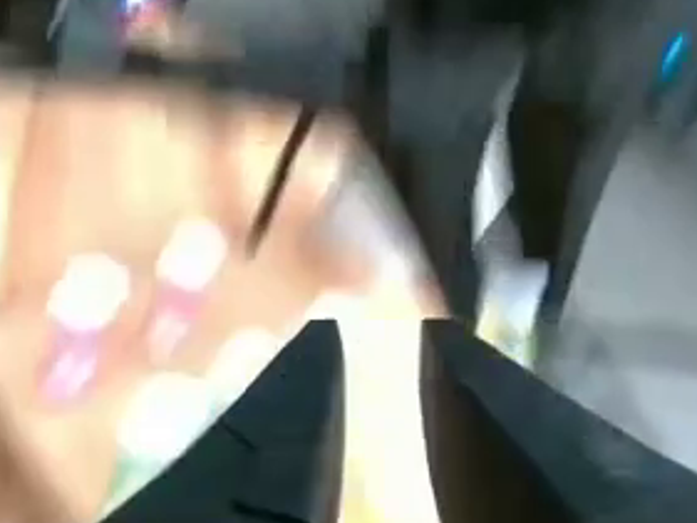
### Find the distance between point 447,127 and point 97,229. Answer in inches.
14.0

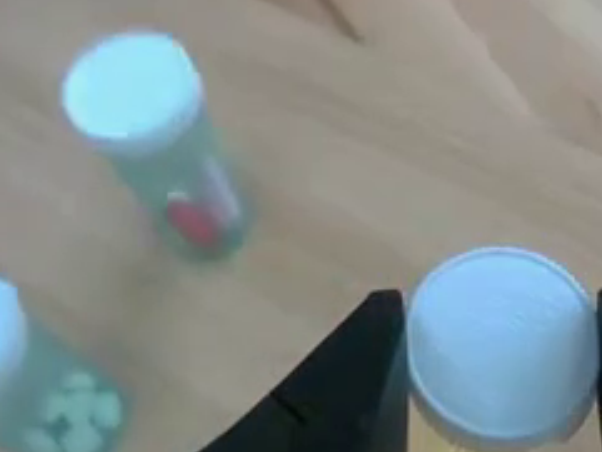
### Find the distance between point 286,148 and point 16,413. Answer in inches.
3.8

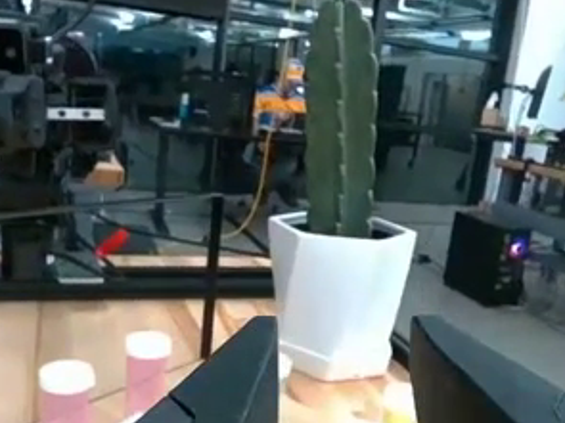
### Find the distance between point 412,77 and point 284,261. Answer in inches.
182.5

